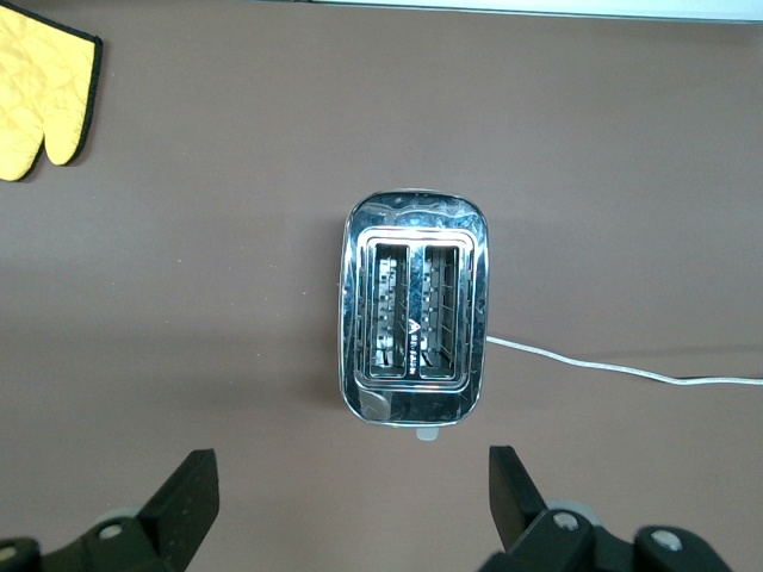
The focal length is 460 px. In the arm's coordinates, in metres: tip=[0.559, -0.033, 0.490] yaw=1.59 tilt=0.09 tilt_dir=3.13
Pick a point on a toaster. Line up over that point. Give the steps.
Toaster: pixel (415, 309)
Where the gripper would land: (370, 336)
Offset right in the image ~ 0.048 m
Offset up in the image ~ 0.028 m
Image right, in the arm's axes = (cos(yaw), sin(yaw)) = (cos(1.59), sin(1.59)) = (-0.019, 1.000)
Image up, in the arm's axes = (-sin(yaw), cos(yaw)) = (-1.000, -0.019)
Move = offset right * image right + offset up * image up = 0.048 * (-0.019, 1.000) + 0.028 * (-1.000, -0.019) = (-0.029, 0.047) m
Target = tip + move = (0.559, -0.033) + (-0.029, 0.047) = (0.530, 0.014) m
Length of the move = sqrt((-0.029)**2 + 0.047**2) = 0.055 m
Lined up to begin with (within 0.02 m)? 0.055 >= 0.02, so no
